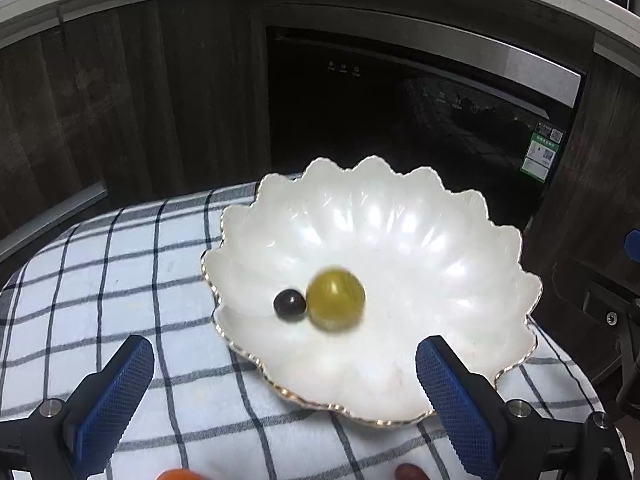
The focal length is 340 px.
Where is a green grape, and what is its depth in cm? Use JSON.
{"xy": [335, 300], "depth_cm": 26.2}
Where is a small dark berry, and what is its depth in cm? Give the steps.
Location: (289, 304)
Edge pixels: (289, 288), (289, 322)
Size in pixels = 322 - 288 = 34 px
Real size ≈ 2.9 cm
Distance = focal length × real size / size in pixels = 340 × 2.9 / 34 = 29.0 cm
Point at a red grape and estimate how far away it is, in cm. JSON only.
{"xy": [413, 478], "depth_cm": 17.8}
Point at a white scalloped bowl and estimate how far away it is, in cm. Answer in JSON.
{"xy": [426, 223], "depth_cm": 34.3}
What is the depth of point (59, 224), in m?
0.527
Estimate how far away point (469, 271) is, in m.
0.302
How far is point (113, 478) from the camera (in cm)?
18.4
